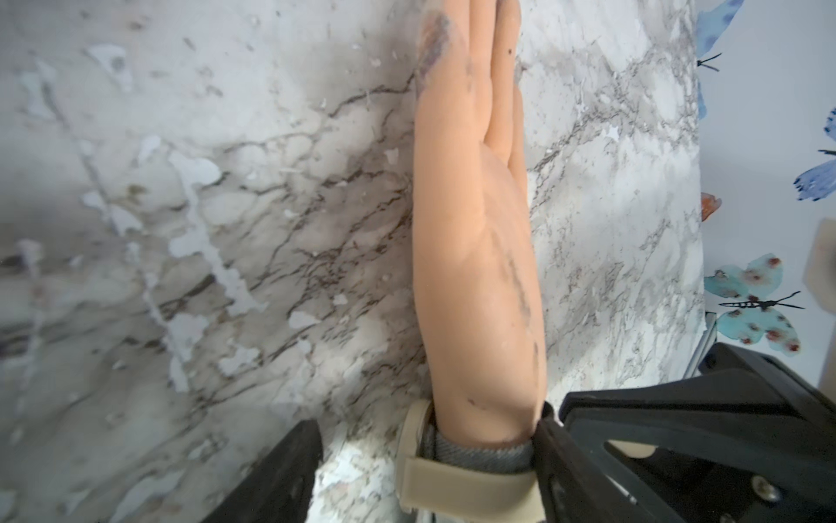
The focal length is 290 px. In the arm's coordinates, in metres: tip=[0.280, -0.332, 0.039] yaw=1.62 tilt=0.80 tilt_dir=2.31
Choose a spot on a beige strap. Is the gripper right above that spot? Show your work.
Beige strap: pixel (436, 487)
Where the gripper would land: (419, 431)
Offset right in the picture ≈ -0.001 m
Offset up in the picture ≈ -0.013 m
Picture right, in the arm's axes = (cos(yaw), sin(yaw)) = (cos(1.62), sin(1.62)) = (-0.049, 0.999)
Picture up, in the arm's axes = (-sin(yaw), cos(yaw)) = (-0.999, -0.049)
Move = offset right × picture right + offset up × picture up = -0.001 × (-0.049, 0.999) + (-0.013) × (-0.999, -0.049) = (0.013, 0.000) m
Goal = tip + move = (0.280, -0.332) + (0.013, 0.000) = (0.293, -0.332) m
Length of the move = √(0.013² + 0.000²) = 0.013 m
Lined up (within 0.02 m)? 0.013 < 0.02, so yes
